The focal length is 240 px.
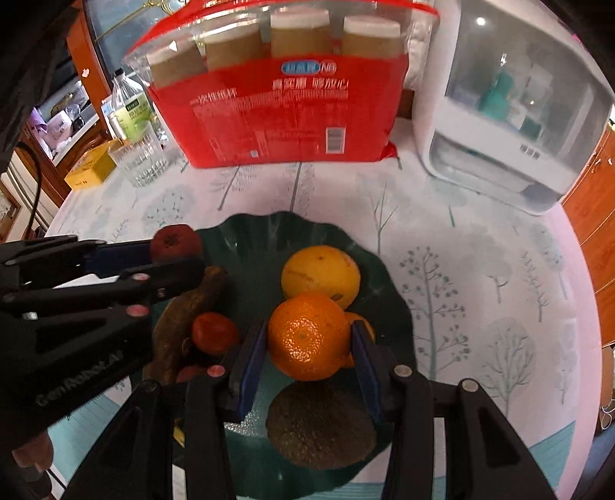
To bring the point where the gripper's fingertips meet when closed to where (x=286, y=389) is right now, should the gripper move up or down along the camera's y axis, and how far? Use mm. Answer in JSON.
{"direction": "down", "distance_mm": 36}

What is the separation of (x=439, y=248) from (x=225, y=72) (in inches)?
10.69

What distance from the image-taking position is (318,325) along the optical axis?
106 millimetres

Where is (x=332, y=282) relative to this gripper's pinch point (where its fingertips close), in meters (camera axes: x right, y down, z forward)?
(0.014, -0.025, 0.019)

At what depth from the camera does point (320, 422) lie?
10.2cm

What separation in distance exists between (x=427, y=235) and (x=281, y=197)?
0.534ft

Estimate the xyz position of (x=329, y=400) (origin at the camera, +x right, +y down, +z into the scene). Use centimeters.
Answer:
(1.1, 7.2, 11.0)

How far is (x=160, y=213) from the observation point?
0.846ft

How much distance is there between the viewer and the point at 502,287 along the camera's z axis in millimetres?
185

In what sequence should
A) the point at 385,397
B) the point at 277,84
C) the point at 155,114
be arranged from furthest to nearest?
the point at 155,114, the point at 277,84, the point at 385,397

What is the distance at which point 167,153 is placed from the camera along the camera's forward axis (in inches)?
12.89

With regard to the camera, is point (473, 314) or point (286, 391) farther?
point (473, 314)

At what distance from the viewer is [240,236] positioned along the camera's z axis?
206 millimetres

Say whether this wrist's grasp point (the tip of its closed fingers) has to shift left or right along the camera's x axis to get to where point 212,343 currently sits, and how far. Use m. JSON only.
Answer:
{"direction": "left", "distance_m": 0.070}

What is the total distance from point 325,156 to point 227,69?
0.158 metres

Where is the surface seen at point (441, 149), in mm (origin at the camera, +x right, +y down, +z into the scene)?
(160, -139, 224)

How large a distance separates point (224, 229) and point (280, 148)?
0.125 m

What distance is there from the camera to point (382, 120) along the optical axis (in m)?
0.214

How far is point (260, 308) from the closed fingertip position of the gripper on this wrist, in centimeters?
6.9

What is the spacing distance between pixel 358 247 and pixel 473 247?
0.140m

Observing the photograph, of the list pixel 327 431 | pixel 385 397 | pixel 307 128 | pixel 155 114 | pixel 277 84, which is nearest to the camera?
pixel 385 397

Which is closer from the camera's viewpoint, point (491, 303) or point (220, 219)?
point (491, 303)

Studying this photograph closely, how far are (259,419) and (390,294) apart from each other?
0.138 metres

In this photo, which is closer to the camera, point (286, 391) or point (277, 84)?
point (286, 391)

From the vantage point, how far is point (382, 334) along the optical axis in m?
0.159

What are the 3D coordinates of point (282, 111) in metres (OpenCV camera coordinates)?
(-0.027, -0.158, 0.204)

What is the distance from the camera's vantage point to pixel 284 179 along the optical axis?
26.7 cm
